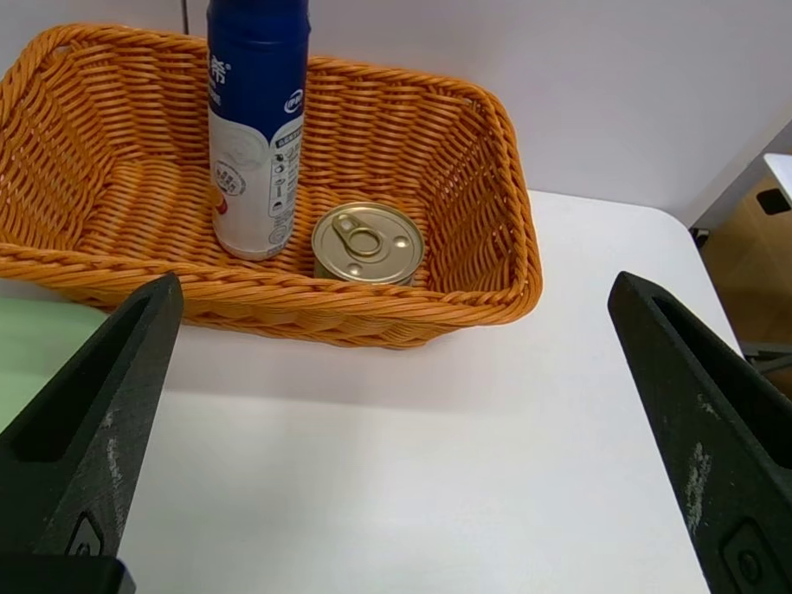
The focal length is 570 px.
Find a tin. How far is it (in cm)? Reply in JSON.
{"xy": [365, 239], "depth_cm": 34.2}
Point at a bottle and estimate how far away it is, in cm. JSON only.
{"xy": [258, 29], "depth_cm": 23.7}
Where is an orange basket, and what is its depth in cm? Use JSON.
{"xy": [74, 197], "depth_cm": 35.3}
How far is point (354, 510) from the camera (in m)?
0.30
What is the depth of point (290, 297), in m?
0.26
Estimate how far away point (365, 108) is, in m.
0.38
